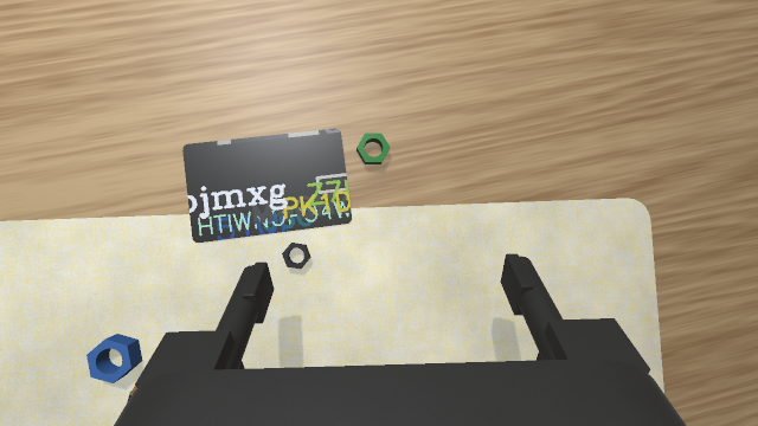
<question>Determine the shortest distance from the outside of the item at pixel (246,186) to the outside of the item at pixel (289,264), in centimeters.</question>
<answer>0.6</answer>
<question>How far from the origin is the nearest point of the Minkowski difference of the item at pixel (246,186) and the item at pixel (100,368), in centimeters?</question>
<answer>5.8</answer>
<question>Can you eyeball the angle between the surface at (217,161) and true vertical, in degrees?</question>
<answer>90</answer>
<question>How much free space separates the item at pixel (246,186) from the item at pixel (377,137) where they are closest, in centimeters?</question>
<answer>0.7</answer>
